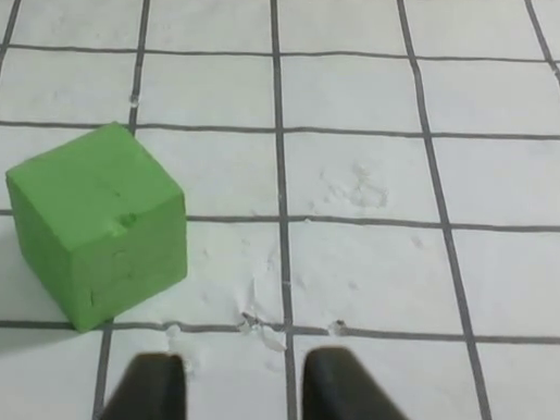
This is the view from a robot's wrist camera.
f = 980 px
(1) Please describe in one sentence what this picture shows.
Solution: A green cube rests on a worn white surface marked with a grid of dark lines, with two dark, blurred gripper fingertips visible at the bottom edge.
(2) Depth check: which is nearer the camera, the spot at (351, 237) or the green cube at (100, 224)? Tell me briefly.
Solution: Looks like the green cube at (100, 224).
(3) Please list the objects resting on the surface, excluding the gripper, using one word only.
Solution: Cube
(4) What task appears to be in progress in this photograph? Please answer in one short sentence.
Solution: The gripper appears to be positioned to pick up a green cube.
